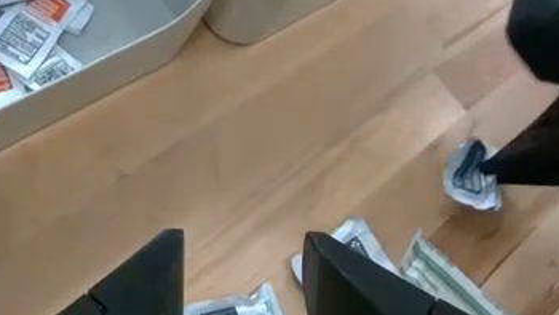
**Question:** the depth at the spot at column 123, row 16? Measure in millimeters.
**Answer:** ~303 millimeters

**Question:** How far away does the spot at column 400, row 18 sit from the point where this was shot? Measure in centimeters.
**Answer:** ~39.4 centimeters

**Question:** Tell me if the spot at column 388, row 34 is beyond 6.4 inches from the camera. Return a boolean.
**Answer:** true

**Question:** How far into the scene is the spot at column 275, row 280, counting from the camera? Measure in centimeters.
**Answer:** ~28.6 centimeters

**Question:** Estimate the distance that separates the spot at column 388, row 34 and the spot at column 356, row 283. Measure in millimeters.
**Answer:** ~326 millimeters

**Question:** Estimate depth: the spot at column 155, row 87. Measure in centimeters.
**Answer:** ~29.9 centimeters

